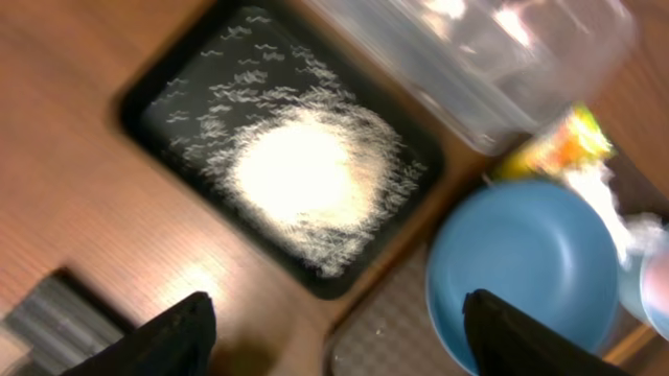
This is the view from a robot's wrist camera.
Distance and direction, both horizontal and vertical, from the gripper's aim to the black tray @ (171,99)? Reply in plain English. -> Getting the TCP in line with the black tray @ (171,99) takes 15.9 centimeters left and 0.6 centimeters up.
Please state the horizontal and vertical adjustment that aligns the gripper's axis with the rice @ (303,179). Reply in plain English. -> To line the gripper up with the rice @ (303,179) in its own frame, it should move 3.4 centimeters left and 7.0 centimeters down.
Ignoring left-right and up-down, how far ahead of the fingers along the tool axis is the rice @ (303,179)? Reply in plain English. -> Along the gripper's pointing direction, the rice @ (303,179) lies ahead of the fingertips by 24.1 centimeters.
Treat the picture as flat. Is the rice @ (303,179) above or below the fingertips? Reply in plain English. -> The rice @ (303,179) appears above the fingertips in the picture.
